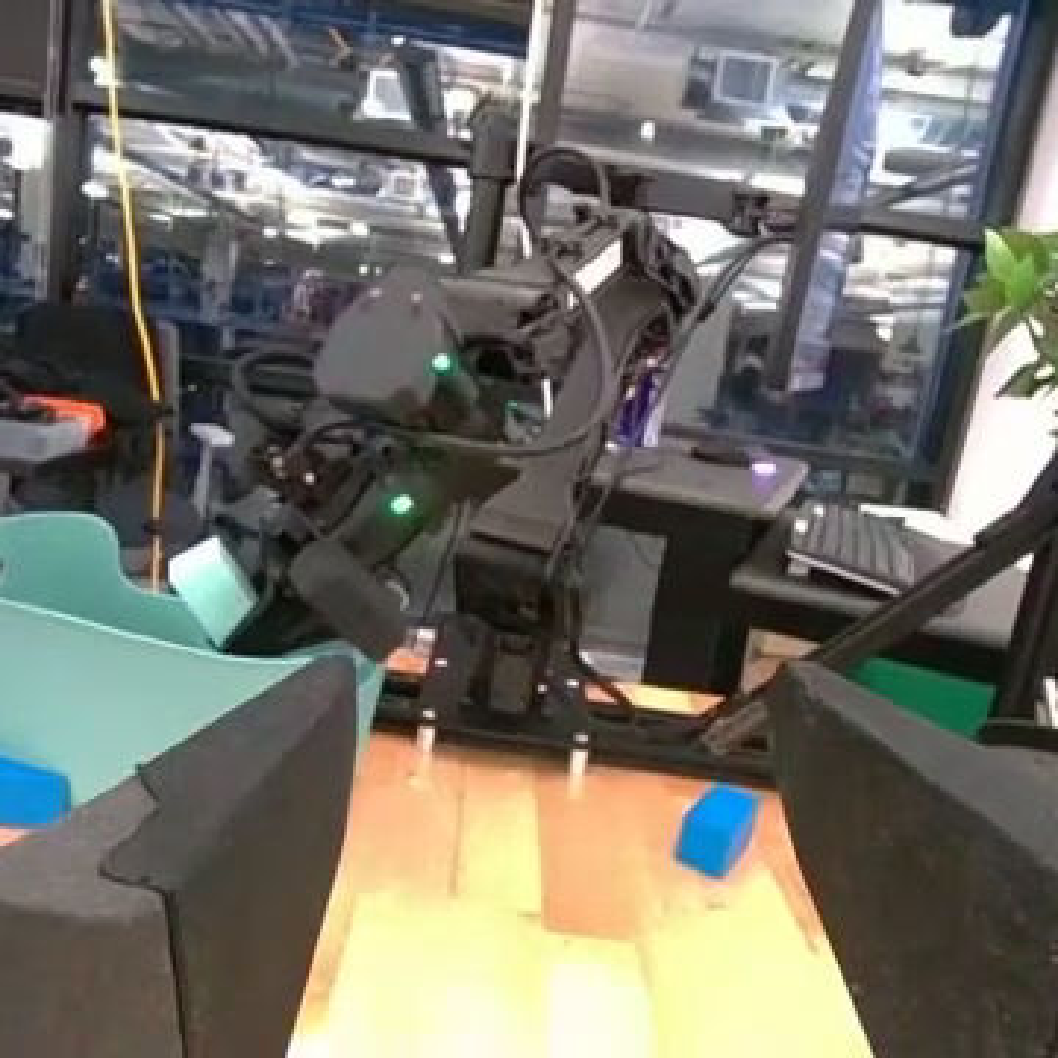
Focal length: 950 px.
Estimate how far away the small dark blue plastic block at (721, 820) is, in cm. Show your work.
Physical size ≈ 5.7 cm
Edges: (697, 869), (738, 788)
Size in the image = sqrt((738 - 697)^2 + (869 - 788)^2) = 91 px
Depth = focal length * physical size / size in the image = 950 * 5.7 / 91 = 59.5 cm
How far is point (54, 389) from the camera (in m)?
2.13
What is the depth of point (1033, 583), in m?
0.65
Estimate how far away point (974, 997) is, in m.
0.07
